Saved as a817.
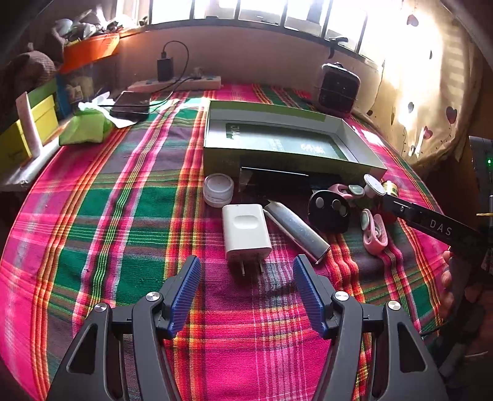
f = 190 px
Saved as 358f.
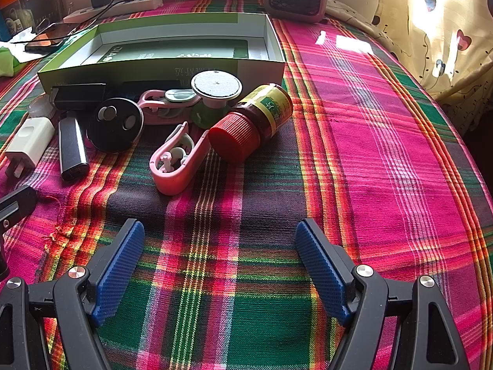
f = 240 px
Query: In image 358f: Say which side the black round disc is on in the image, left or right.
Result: left
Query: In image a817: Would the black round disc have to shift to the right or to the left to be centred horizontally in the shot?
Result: left
